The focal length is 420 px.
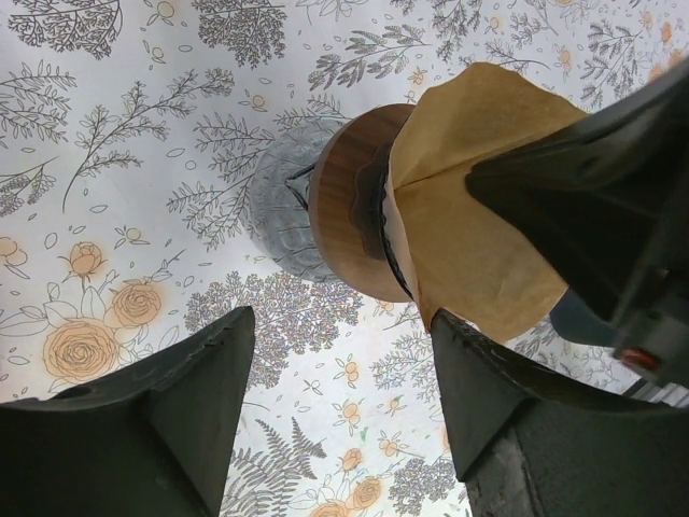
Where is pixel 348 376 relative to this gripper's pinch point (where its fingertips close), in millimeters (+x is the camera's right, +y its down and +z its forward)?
(4, 72, 188)

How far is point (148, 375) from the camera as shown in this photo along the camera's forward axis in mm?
84

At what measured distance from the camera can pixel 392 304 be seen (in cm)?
34.7

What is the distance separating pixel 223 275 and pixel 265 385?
88 millimetres

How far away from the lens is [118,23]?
0.24 meters

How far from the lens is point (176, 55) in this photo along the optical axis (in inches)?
9.96

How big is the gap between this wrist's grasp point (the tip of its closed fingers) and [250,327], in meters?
0.03

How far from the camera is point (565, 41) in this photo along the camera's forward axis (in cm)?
39.7

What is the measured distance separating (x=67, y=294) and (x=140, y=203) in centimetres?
6.8

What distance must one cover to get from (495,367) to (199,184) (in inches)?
9.09

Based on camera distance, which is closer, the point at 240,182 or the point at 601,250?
the point at 601,250

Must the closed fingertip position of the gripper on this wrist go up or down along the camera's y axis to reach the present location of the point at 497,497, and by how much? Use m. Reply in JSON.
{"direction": "down", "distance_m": 0.028}

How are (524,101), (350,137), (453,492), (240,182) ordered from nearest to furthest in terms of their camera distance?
(524,101)
(350,137)
(240,182)
(453,492)

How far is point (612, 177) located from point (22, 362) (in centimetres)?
29.6

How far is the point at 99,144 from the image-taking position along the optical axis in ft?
0.79

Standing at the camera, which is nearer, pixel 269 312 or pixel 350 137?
pixel 350 137

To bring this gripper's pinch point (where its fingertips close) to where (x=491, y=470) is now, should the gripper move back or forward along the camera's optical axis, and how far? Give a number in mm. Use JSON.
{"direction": "back", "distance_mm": 61}

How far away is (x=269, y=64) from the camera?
27.8 cm

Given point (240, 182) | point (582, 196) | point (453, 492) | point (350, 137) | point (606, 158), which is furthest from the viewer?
point (453, 492)

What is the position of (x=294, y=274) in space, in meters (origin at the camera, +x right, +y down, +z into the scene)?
(-0.037, 0.008, 0.302)

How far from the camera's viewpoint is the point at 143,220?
0.844ft

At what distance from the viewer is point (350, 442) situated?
1.137ft

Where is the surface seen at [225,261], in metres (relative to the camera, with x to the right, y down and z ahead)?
(-0.081, -0.001, 0.282)

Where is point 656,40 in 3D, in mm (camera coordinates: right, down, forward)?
(341, -244, 458)

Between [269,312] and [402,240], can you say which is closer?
[402,240]

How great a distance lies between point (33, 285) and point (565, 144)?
0.893 ft

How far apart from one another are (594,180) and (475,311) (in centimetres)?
6.6
